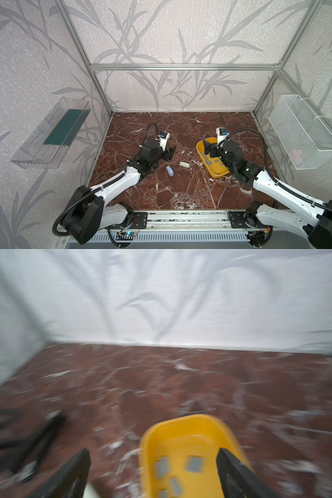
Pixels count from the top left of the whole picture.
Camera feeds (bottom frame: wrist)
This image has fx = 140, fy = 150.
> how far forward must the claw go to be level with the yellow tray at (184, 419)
152 mm
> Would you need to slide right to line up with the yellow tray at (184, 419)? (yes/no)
yes
